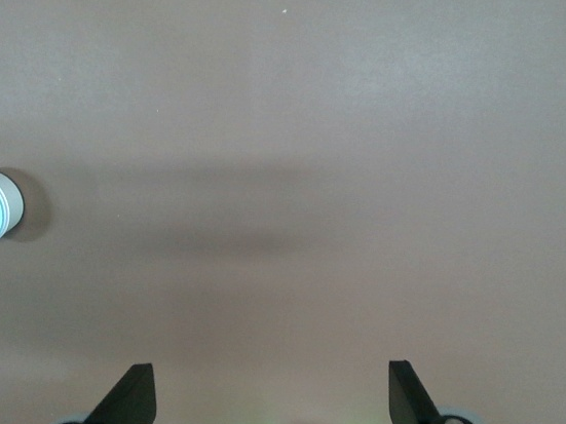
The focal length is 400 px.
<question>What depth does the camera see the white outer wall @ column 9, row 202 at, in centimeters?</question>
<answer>Estimated at 60.0 centimeters.</answer>
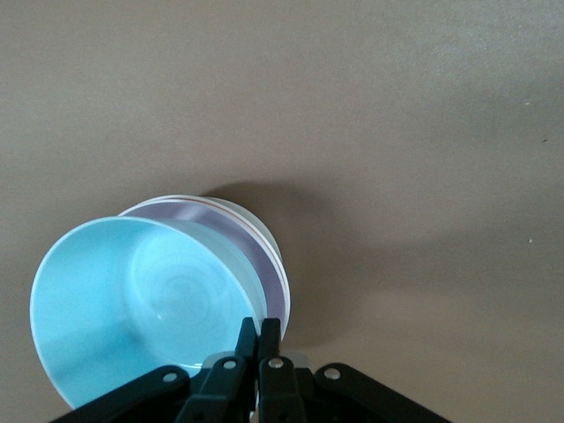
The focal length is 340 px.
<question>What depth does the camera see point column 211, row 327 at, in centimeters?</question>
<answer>Estimated at 20.3 centimeters.</answer>
